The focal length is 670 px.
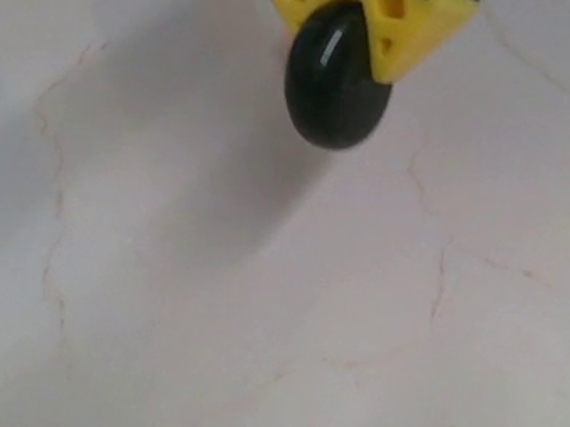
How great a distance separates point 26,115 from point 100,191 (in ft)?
0.271

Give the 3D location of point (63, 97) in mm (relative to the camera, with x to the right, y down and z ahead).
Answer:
(-122, -64, 376)

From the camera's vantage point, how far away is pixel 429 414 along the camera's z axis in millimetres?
224

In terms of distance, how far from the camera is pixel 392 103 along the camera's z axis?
0.344m

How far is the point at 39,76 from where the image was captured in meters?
0.393

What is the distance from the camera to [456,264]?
10.54 inches

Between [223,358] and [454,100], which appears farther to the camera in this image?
[454,100]

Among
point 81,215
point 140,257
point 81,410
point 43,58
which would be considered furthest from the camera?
point 43,58

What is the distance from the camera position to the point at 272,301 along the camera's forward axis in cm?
26.5

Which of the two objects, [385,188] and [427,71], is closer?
[385,188]

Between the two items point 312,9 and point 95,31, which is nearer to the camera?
point 312,9

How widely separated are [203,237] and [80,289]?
0.055 metres

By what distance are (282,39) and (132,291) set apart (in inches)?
7.50

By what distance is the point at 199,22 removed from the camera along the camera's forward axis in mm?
418

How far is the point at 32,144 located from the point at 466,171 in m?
0.219

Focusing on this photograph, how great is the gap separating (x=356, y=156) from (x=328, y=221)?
4.5 centimetres

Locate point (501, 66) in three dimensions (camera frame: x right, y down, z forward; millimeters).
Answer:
(120, -81, 358)

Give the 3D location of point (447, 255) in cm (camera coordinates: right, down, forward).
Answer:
(6.8, 1.7, 27.1)

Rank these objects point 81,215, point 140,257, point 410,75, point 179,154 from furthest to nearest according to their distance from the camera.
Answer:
point 410,75 > point 179,154 > point 81,215 > point 140,257

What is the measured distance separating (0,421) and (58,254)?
0.254 feet

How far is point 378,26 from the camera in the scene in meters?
0.202

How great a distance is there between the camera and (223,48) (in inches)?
15.56

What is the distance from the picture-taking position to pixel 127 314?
26.8 centimetres
